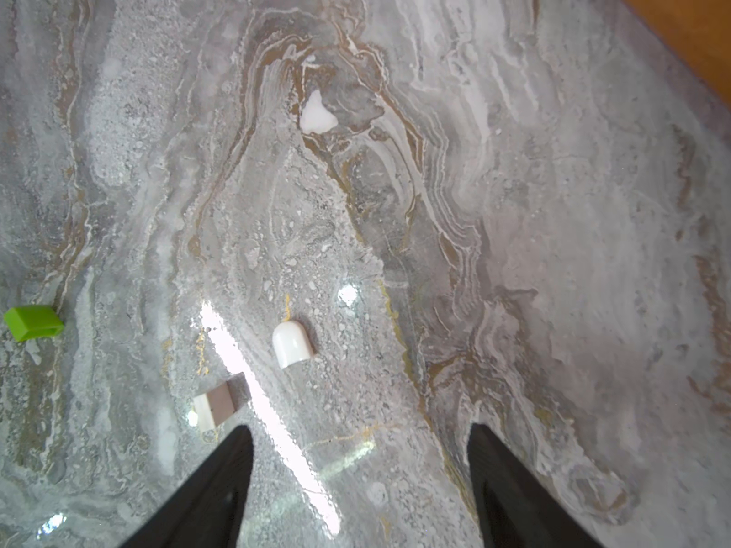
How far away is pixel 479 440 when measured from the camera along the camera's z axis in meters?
0.088

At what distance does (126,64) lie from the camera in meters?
0.169

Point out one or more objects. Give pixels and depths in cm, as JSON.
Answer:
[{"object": "rounded white cap", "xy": [291, 343], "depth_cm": 14.7}]

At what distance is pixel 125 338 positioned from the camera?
0.167 m

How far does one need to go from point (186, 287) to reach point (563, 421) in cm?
19.4

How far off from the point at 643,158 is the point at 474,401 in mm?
126

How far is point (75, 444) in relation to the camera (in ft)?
0.556

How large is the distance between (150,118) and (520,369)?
8.93 inches

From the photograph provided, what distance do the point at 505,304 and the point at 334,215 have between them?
0.091 meters

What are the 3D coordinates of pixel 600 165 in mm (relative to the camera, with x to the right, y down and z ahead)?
(105, -45, 140)

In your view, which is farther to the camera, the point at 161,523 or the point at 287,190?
the point at 287,190

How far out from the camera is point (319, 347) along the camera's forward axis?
0.154 meters

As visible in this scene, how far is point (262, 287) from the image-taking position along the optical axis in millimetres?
158

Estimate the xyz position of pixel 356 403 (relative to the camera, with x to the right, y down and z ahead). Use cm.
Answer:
(-0.5, 5.9, 15.2)

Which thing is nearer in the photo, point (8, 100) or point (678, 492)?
point (678, 492)

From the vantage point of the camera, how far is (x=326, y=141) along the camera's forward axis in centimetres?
15.5

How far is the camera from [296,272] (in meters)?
0.156

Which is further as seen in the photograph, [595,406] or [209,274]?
[209,274]
